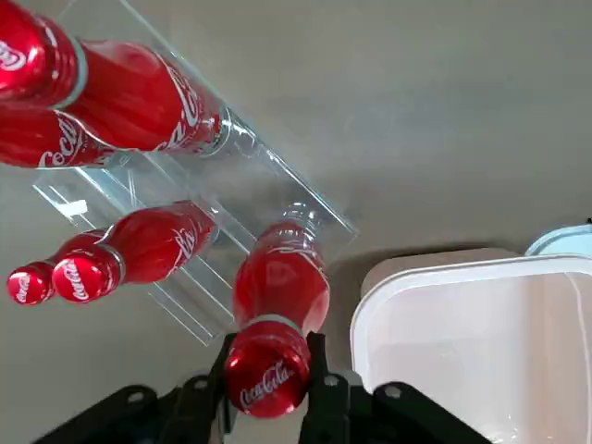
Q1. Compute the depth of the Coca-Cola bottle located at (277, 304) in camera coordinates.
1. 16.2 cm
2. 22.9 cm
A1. 1

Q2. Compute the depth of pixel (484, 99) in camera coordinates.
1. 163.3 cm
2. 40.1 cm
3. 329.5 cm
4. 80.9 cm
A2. 2

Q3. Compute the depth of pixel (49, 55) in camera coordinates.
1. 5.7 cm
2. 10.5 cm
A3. 2

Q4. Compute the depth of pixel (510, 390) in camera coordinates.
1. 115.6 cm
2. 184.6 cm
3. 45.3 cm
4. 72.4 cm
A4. 3

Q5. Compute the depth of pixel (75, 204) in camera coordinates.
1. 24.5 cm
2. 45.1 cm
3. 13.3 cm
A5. 2

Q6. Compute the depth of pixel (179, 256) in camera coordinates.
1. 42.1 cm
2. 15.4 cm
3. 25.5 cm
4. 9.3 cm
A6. 3

